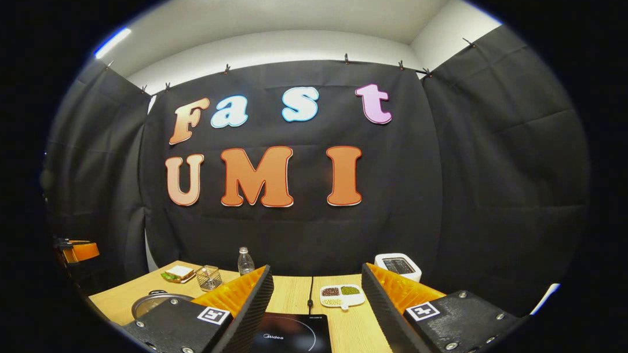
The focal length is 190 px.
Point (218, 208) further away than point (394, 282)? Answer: yep
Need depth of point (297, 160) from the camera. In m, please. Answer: 0.886 m
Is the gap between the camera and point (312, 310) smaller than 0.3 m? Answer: nope
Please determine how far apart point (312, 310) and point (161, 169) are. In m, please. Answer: 1.135 m
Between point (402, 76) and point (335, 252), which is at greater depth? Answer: point (402, 76)
